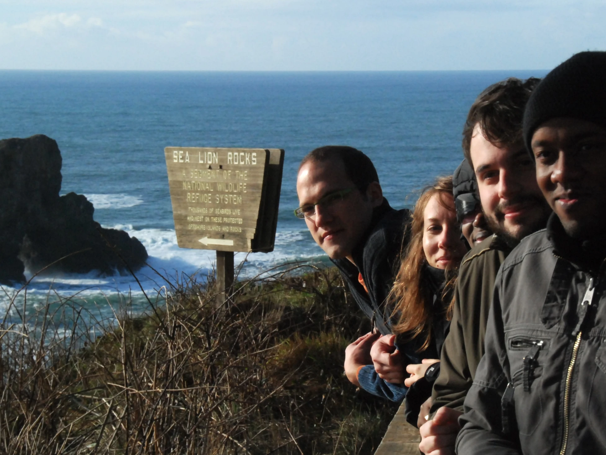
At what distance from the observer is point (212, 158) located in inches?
248

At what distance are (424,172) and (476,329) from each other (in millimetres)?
56851

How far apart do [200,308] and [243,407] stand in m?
0.74

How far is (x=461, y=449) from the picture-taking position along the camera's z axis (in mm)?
1798

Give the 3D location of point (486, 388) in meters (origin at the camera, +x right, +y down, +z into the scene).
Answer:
(0.43, 0.37, 1.77)

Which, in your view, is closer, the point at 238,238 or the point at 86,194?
the point at 238,238

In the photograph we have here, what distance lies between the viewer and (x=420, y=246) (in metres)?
2.69

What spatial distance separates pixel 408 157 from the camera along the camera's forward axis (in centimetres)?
6888

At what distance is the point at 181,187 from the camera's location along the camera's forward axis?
6.49 m

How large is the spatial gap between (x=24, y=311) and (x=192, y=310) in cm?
122

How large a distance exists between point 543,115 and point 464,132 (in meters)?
0.66

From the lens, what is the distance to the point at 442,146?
249 feet

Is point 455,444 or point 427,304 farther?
point 427,304

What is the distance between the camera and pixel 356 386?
5.47 m

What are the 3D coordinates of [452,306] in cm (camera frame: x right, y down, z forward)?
(49, 26, 251)

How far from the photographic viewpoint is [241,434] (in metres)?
4.36

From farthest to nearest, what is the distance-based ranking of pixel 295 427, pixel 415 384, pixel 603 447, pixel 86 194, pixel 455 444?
pixel 86 194 > pixel 295 427 > pixel 415 384 > pixel 455 444 > pixel 603 447

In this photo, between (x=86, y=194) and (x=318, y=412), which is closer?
(x=318, y=412)

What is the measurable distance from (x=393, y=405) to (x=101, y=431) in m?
2.88

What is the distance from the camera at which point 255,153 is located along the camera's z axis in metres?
6.10

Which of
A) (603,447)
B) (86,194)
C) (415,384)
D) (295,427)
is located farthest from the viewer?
(86,194)

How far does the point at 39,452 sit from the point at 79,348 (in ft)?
5.41

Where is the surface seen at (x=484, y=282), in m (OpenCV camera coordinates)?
(0.48, 0.15, 2.02)
